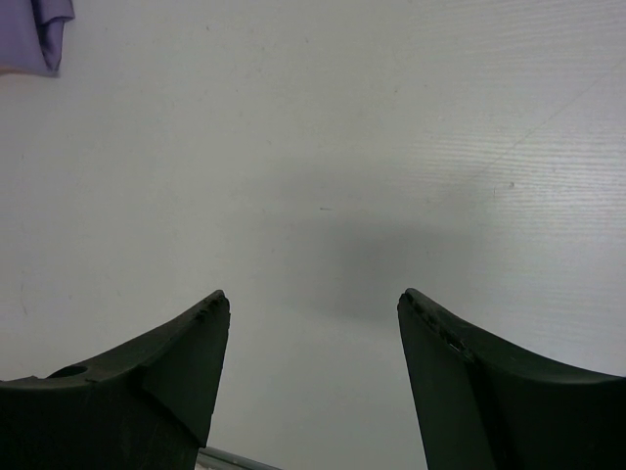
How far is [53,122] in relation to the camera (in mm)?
455

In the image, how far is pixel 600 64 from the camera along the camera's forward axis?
25.7cm

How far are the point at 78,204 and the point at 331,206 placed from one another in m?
0.32

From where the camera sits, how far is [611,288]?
270 mm

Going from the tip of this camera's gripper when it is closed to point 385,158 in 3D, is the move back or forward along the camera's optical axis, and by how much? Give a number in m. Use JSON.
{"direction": "forward", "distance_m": 0.169}

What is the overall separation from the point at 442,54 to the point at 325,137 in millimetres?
112

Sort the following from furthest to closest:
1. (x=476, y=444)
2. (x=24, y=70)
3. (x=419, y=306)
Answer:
(x=24, y=70)
(x=419, y=306)
(x=476, y=444)

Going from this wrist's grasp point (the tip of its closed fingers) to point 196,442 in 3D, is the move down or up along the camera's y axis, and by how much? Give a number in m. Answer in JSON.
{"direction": "down", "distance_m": 0.033}

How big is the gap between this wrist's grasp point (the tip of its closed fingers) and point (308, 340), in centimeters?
22.8

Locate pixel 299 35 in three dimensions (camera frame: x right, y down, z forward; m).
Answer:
(-0.016, -0.175, 0.331)

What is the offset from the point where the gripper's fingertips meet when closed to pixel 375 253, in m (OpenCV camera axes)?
(0.051, -0.010, 0.182)

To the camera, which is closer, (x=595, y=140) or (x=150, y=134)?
(x=595, y=140)

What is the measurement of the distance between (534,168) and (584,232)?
0.187ft

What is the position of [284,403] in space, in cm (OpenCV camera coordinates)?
(-3.4, 16.7, 38.4)

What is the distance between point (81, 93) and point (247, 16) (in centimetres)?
22.6

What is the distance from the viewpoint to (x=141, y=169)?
41.4 cm

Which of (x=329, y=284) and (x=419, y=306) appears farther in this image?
(x=329, y=284)

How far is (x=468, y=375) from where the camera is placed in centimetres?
8.2

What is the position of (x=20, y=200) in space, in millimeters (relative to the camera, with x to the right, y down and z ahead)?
(-387, -48, 495)

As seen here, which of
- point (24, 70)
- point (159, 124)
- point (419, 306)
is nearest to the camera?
point (419, 306)

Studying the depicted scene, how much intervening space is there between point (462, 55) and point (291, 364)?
306 millimetres

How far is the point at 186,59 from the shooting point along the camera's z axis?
1.235 feet

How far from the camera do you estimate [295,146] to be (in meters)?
0.34

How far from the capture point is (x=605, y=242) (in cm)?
26.8

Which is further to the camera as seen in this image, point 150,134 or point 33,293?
point 33,293

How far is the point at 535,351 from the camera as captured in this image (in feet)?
0.96

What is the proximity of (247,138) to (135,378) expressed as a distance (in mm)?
315
